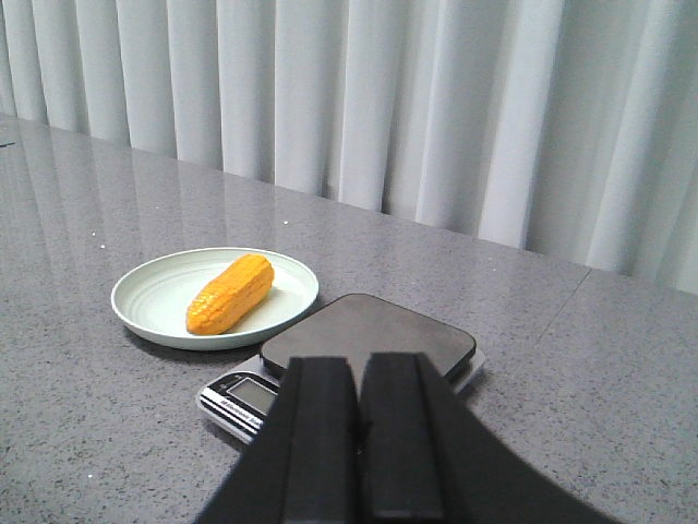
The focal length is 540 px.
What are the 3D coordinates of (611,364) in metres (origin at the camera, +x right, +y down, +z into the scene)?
(0.242, 0.104, 0.493)

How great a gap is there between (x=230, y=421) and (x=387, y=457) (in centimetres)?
31.9

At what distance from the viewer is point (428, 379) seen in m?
0.094

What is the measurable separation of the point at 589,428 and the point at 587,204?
1.321 feet

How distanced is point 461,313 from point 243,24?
0.624m

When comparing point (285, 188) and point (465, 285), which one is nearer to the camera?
point (465, 285)

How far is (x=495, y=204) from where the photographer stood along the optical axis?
0.767 m

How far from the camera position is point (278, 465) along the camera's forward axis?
7.3cm

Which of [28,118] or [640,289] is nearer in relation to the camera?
[640,289]

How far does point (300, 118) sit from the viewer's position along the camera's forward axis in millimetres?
903

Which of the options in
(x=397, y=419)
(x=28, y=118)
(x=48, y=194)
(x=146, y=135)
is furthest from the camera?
(x=28, y=118)

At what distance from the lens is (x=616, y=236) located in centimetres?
69.0

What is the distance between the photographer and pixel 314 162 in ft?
3.022

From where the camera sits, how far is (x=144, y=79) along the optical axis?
106.7 centimetres

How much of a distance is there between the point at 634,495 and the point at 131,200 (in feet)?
2.517

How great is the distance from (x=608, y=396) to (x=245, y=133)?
737mm

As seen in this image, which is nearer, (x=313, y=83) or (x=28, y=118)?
(x=313, y=83)

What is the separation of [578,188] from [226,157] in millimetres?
618

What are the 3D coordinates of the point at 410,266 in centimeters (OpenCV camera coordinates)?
(8.1, 2.2, 66.7)

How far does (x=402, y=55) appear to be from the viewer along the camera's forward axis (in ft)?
2.651

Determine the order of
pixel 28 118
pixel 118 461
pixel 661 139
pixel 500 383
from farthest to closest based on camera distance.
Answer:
pixel 28 118 > pixel 661 139 > pixel 500 383 > pixel 118 461

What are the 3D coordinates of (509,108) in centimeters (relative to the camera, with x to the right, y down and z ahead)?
(22.2, -19.0, 72.8)

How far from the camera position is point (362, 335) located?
44.9 centimetres
